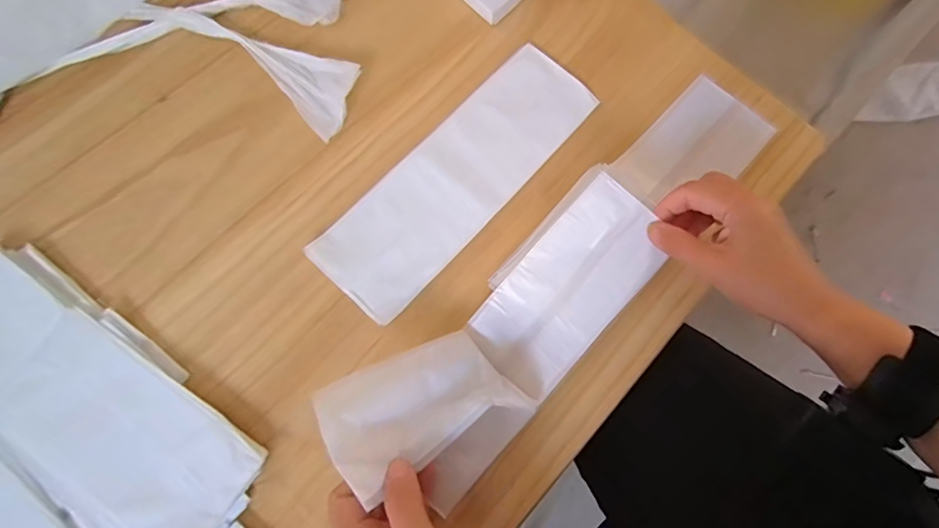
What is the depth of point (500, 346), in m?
0.32
